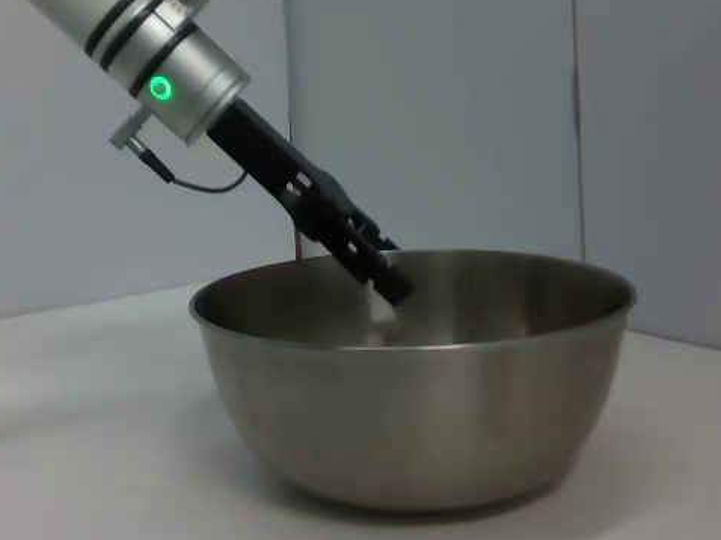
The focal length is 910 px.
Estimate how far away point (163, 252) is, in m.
0.952
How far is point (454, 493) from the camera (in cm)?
39.3
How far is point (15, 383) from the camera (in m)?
0.652
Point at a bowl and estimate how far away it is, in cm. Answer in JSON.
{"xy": [457, 398], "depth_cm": 37.1}
